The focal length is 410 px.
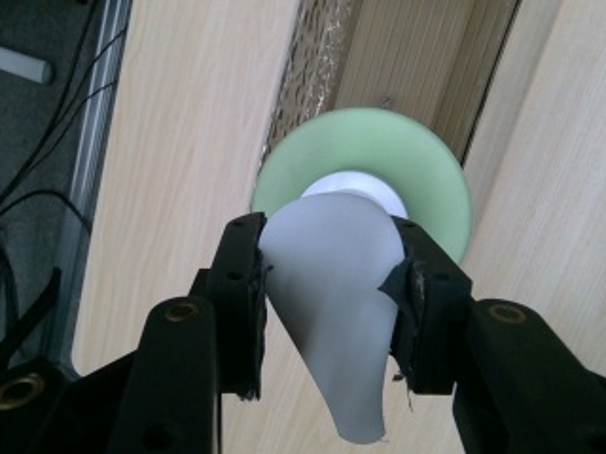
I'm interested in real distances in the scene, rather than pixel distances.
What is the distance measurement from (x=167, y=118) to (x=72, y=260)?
3.808 feet

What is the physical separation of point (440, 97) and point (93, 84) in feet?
4.069

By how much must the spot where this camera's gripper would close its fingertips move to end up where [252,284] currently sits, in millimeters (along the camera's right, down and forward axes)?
(-14, 4, -32)

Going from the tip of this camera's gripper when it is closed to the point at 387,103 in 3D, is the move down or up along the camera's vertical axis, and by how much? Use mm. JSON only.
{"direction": "up", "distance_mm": 121}

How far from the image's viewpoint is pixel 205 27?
425mm

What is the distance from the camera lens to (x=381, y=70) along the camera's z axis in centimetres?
37.7

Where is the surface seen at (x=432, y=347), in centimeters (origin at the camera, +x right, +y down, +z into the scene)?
(2.5, 2.4, 8.1)

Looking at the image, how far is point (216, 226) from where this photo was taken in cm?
45.4

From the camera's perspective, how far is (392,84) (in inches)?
14.80

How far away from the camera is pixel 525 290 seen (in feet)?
1.213

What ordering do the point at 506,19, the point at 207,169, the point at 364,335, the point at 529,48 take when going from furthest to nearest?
the point at 207,169
the point at 529,48
the point at 506,19
the point at 364,335

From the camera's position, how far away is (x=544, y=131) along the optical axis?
34.8 cm

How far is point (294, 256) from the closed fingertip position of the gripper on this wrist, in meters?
0.021

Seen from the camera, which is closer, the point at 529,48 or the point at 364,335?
the point at 364,335

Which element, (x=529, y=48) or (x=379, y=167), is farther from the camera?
(x=529, y=48)

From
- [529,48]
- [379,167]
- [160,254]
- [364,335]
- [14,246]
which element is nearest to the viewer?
[364,335]

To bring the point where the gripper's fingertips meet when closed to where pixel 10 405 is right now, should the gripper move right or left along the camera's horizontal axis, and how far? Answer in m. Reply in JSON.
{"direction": "left", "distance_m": 0.043}

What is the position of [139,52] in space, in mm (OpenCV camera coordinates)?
(-185, -198, 453)

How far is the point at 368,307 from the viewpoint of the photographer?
0.092m

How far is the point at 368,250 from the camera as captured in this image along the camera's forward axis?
9.2 cm

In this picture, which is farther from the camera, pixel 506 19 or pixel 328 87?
pixel 328 87

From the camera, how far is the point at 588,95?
336mm

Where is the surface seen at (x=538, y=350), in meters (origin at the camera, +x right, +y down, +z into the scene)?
(0.035, 0.019, 0.063)

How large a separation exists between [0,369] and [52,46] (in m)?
1.082

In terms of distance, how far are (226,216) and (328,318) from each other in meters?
0.368

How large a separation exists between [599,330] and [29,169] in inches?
64.13

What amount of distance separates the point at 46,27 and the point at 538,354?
5.432 ft
